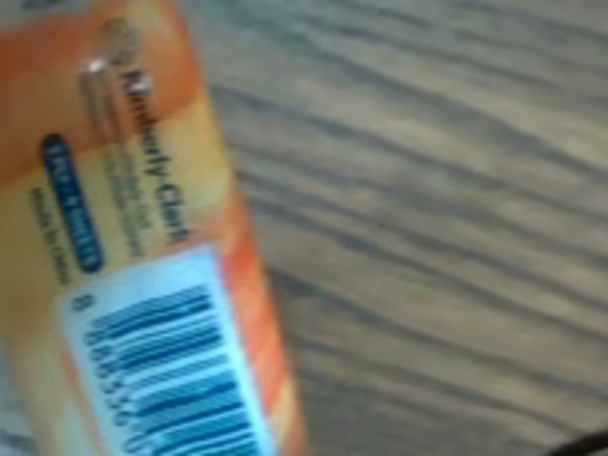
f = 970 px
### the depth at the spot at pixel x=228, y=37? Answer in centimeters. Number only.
14

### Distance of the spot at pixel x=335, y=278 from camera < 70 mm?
no

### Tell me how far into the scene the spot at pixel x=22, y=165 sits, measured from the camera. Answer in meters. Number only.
0.09

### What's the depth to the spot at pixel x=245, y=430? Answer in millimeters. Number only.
97

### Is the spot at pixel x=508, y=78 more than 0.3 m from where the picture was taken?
no

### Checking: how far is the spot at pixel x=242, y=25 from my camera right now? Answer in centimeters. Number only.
14

